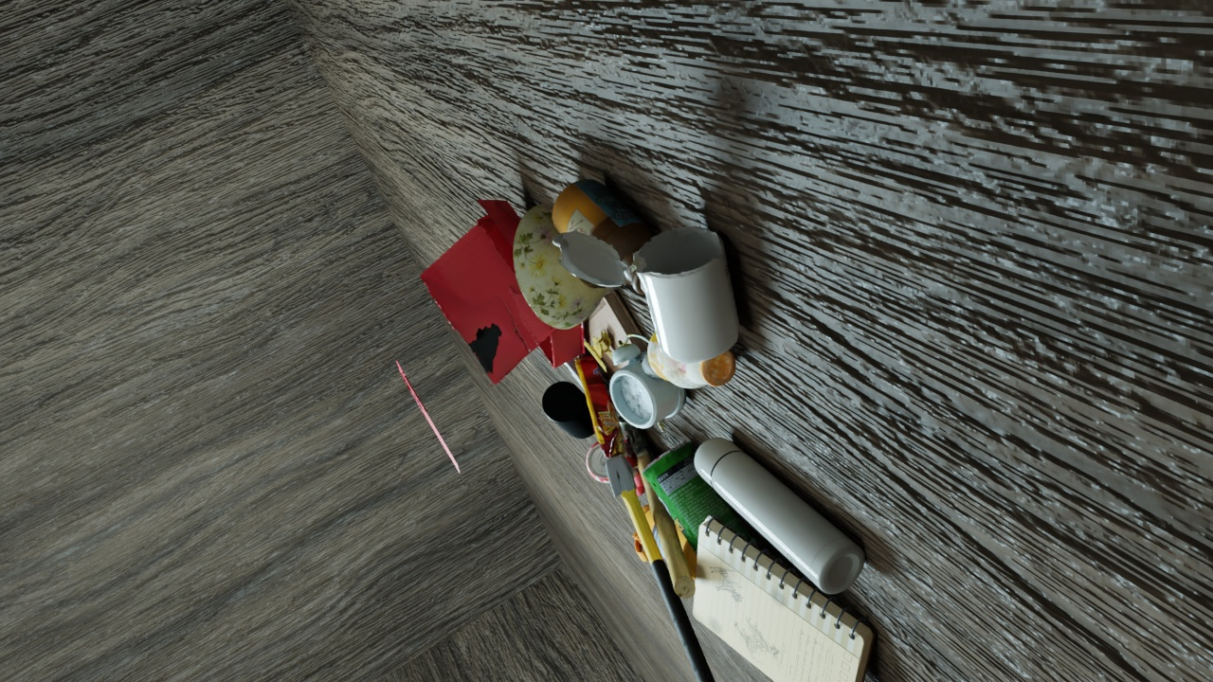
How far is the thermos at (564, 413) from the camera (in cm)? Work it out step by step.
Edge pixels: (570, 382), (570, 436)
Actual span across the view ≈ 8.4 cm
Span in the image = 436 - 382 = 54 px
Focal length ≈ 870 px
Distance from the camera = focal length * actual span / span in the image = 870 * 8.4 / 54 = 135.3 cm
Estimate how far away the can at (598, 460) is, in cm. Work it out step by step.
Edge pixels: (588, 447), (633, 467)
Actual span across the view ≈ 7.3 cm
Span in the image = sqrt((633 - 588)^2 + (467 - 447)^2) = 49 px
Distance from the camera = focal length * actual span / span in the image = 870 * 7.3 / 49 = 129.6 cm
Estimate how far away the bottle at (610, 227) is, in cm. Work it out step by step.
Edge pixels: (558, 194), (650, 240)
Actual span across the view ≈ 10.1 cm
Span in the image = sqrt((650 - 558)^2 + (240 - 194)^2) = 103 px
Distance from the camera = focal length * actual span / span in the image = 870 * 10.1 / 103 = 85.3 cm
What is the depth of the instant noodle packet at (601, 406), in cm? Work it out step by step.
Edge pixels: (583, 355), (614, 457)
Actual span across the view ≈ 14.8 cm
Span in the image = sqrt((614 - 583)^2 + (457 - 355)^2) = 107 px
Distance from the camera = focal length * actual span / span in the image = 870 * 14.8 / 107 = 120.3 cm
